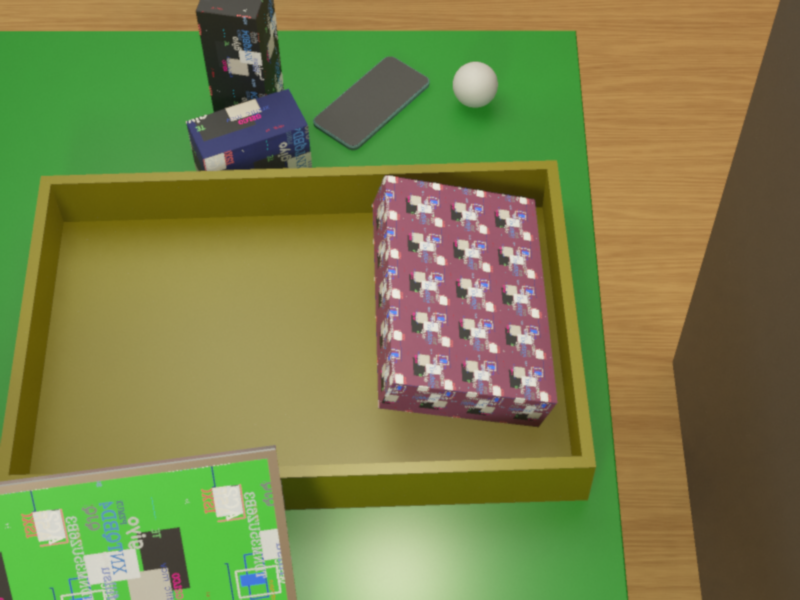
In this image, is the box seen at (460, 304) over 2 ft away from the camera? Reply YES or NO. Answer: YES
The phone seen at (371, 103): less than 10 ft from camera? Reply YES or NO. Answer: YES
Compare the depth of the surface at (44, 486) and the surface at (347, 361). Which is farther? Answer: surface at (347, 361)
Which one's nearer, the surface at (279, 22) or the surface at (475, 300)? Answer: surface at (475, 300)
Give me the range from the camera to the surface at (621, 422). Report lengths in feet. Just the number. Answer: 8
For this image, determine the depth of the surface at (101, 292). Report lengths in feet. Just the number. Answer: 5
What is the distance between the camera and the surface at (397, 491)? Report lengths in feet. Just the number. Answer: 5
